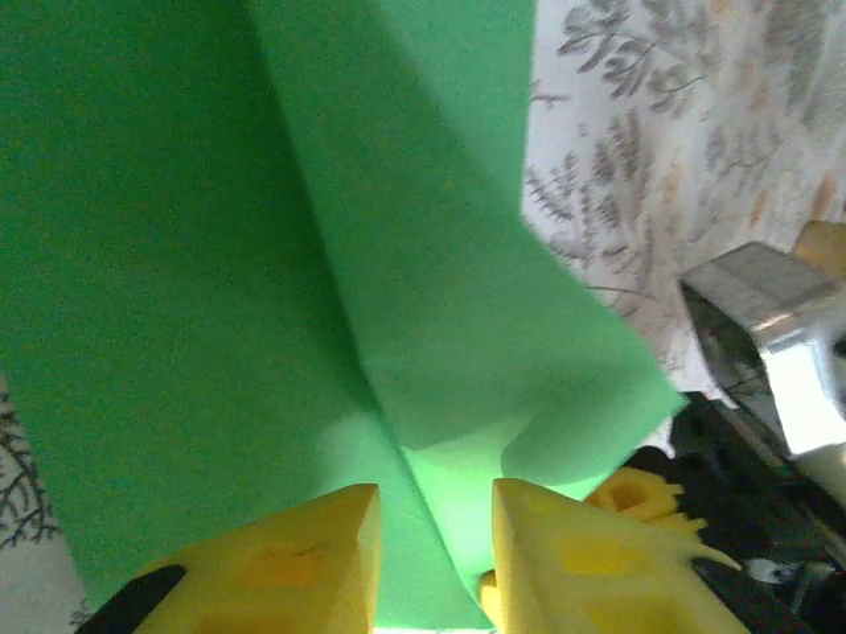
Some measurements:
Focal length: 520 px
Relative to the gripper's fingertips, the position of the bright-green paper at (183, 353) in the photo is higher.
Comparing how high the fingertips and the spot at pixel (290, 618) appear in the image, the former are higher.
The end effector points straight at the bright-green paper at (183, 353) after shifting 37 mm to the left and 35 mm up.
